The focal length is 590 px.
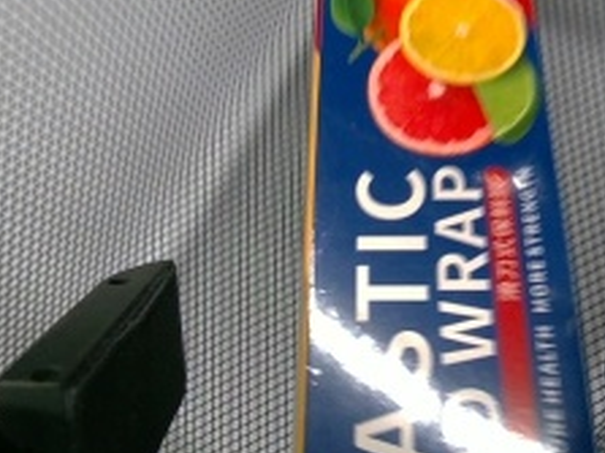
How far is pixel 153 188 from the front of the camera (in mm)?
251

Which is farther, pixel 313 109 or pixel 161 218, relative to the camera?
pixel 161 218

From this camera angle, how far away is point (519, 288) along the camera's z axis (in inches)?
4.26

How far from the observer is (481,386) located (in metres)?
0.101

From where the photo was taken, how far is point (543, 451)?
9.5 cm

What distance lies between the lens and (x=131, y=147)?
0.259 meters

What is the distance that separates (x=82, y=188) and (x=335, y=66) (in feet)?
0.526

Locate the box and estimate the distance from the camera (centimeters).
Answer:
[438,283], 11.1 centimeters

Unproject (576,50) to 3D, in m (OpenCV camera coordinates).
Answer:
(0.103, -0.066, 0.216)

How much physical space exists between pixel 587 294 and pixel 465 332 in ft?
0.361

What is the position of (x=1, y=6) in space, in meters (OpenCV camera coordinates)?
(-0.140, -0.103, 0.290)

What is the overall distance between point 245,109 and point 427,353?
16.8 cm

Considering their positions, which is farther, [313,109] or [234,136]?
[234,136]

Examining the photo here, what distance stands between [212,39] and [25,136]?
94 millimetres

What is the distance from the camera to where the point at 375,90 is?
5.20 inches

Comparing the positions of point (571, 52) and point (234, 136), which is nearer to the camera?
point (571, 52)

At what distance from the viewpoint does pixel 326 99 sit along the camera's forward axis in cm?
13.3

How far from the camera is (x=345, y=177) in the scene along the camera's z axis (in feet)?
0.405
